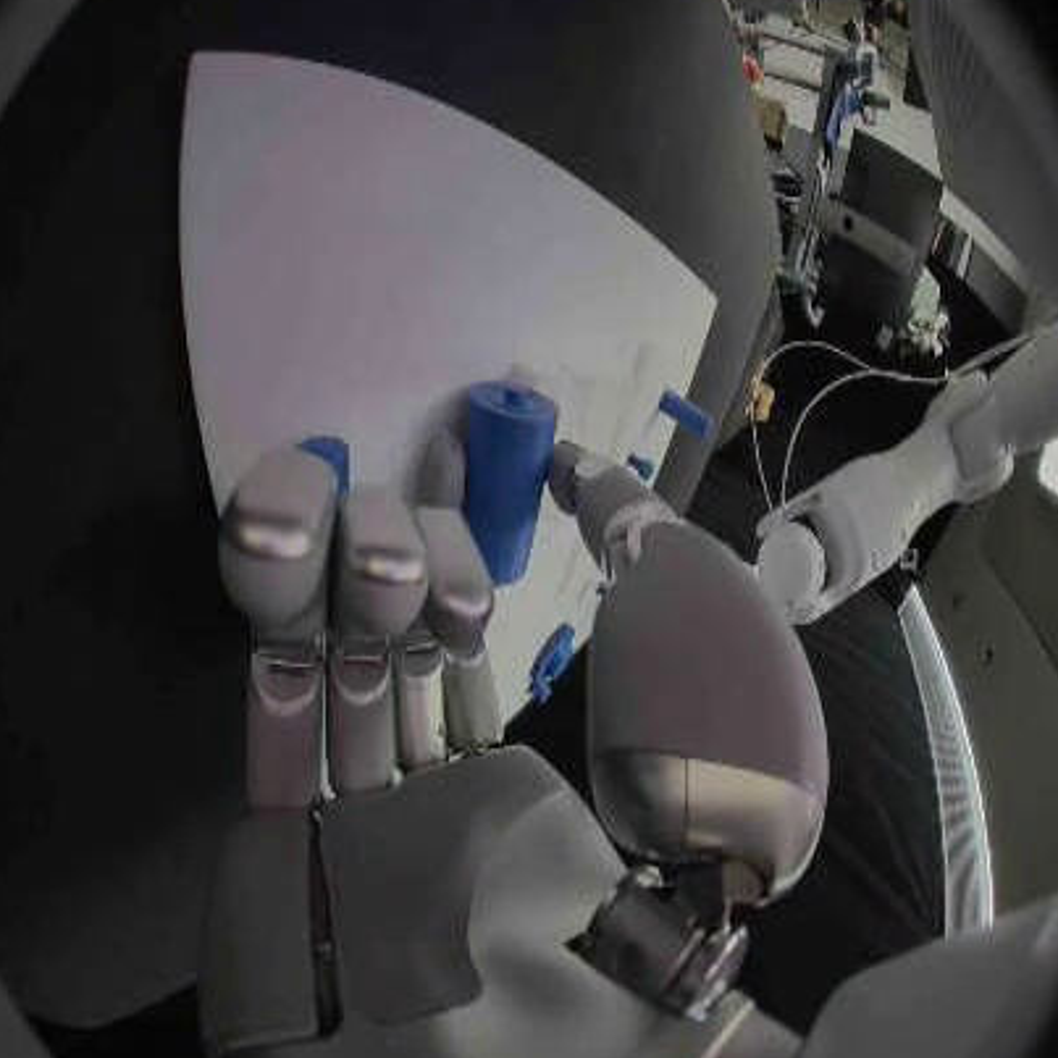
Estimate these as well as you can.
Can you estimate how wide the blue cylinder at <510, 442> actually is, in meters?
0.028
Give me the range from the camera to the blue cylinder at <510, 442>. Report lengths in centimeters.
11.6
